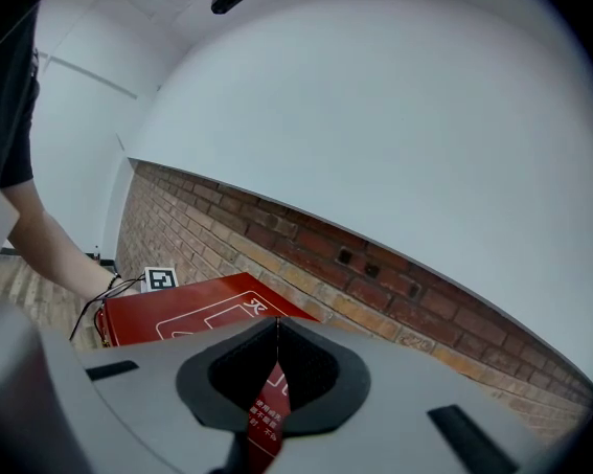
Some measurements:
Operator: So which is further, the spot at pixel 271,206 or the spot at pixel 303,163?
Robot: the spot at pixel 271,206
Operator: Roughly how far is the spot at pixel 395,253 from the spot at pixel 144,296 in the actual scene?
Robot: ~36.7 centimeters
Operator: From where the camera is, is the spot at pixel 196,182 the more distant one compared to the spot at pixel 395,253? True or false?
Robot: true
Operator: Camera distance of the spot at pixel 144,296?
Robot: ~10.1 centimeters
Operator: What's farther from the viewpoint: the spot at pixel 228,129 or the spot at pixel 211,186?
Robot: the spot at pixel 211,186
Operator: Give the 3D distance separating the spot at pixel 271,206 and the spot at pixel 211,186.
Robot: ~34.3 centimeters
